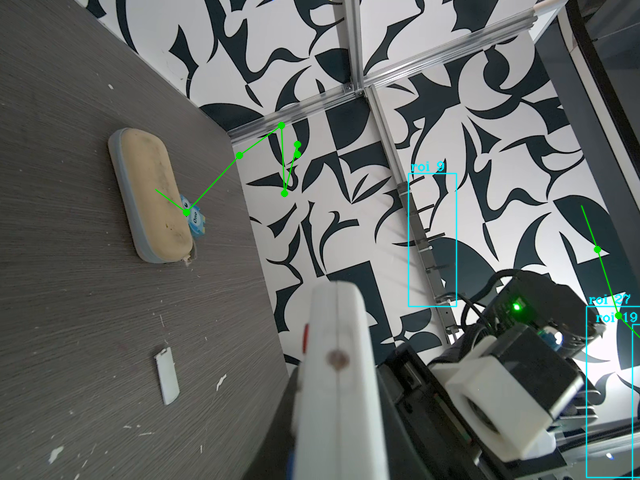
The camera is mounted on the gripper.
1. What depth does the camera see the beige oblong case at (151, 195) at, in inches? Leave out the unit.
14
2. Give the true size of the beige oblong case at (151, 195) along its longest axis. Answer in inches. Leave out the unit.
7
